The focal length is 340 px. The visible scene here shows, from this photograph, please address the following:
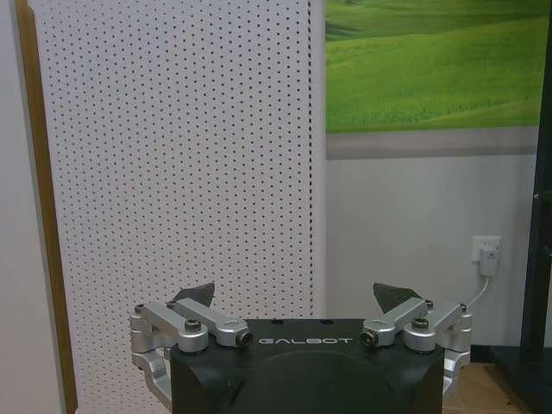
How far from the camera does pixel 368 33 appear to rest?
40.95 inches

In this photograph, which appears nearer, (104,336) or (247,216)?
(247,216)

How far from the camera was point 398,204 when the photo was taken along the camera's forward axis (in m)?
1.106

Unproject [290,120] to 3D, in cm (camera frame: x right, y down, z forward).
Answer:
(2.2, -16.0, 59.6)

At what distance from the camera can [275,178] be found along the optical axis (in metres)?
0.614

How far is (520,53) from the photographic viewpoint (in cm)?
99.1

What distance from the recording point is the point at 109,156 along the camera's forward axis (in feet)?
2.132

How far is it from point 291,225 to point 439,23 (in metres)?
0.843

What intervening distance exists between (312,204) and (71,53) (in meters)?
0.534

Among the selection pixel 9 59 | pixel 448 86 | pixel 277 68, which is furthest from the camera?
pixel 448 86

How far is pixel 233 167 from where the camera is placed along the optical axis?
621 millimetres

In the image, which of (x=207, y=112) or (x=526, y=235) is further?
(x=526, y=235)

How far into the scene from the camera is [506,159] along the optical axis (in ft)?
3.411

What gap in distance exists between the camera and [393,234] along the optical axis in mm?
1123

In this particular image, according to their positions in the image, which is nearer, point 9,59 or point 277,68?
point 277,68

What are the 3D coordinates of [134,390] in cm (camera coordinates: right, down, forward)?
(-30.9, 38.6, 72.2)

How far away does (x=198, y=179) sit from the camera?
2.077 feet

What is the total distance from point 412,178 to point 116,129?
0.867 meters

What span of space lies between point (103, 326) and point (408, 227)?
913mm

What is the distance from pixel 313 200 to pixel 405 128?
61.4cm

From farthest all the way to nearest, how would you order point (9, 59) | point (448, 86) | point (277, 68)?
point (448, 86) → point (9, 59) → point (277, 68)

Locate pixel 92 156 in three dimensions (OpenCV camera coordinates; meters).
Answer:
(-0.360, -0.106, 0.655)

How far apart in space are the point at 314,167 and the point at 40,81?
2.025 ft
